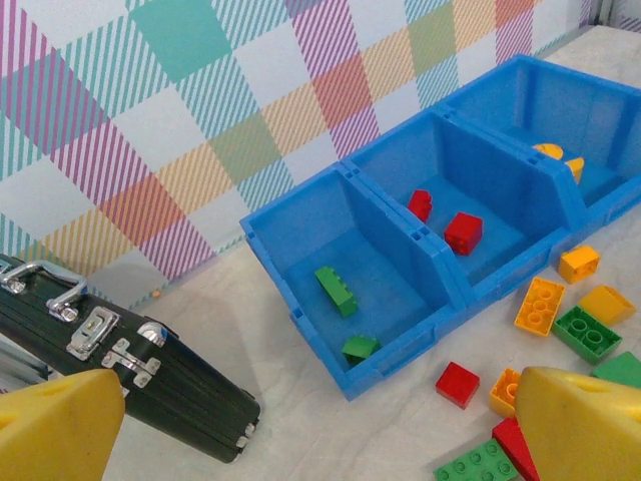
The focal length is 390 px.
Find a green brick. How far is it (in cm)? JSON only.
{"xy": [593, 340], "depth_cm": 38.2}
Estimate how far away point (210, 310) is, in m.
0.57
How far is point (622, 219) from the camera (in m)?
0.46
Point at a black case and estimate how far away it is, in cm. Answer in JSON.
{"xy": [76, 331], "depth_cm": 30.1}
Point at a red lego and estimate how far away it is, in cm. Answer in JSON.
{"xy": [457, 385], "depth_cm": 38.6}
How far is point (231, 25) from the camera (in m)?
0.48
